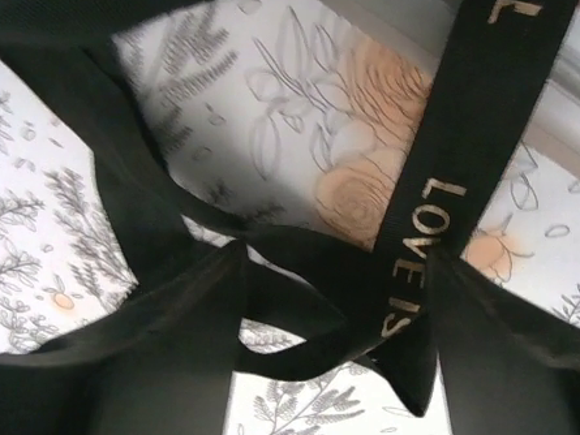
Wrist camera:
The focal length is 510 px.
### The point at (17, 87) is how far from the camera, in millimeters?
I'd say 161 mm.

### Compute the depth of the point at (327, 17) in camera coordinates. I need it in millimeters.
Roughly 119 mm from the viewpoint.

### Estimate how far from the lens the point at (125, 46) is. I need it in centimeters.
Close to 14.0 cm.

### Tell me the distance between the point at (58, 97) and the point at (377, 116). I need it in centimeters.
Somewhere around 9.4 cm.

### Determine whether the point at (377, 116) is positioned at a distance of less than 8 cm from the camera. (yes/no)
No

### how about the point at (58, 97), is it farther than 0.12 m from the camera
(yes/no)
Yes

